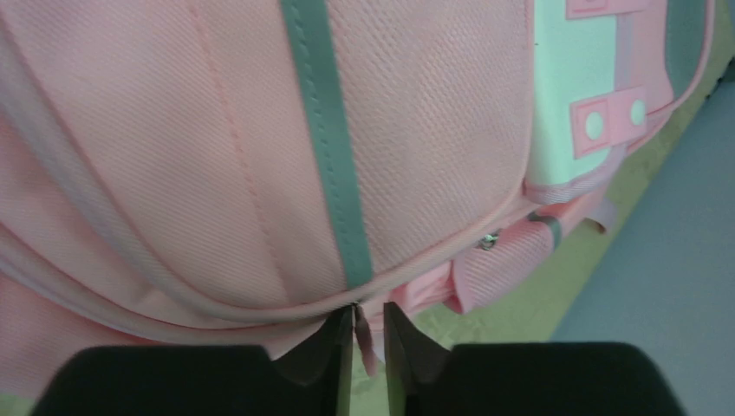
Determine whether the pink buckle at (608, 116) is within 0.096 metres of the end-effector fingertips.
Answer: No.
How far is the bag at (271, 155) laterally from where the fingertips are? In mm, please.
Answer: For the bag at (271, 155): 27 millimetres left.
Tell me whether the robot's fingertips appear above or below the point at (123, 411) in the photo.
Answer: In the photo, the robot's fingertips are above the point at (123, 411).
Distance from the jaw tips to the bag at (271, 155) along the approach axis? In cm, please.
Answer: Close to 0.6 centimetres.
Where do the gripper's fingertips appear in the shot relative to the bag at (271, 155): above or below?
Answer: The gripper's fingertips appear below the bag at (271, 155) in the shot.
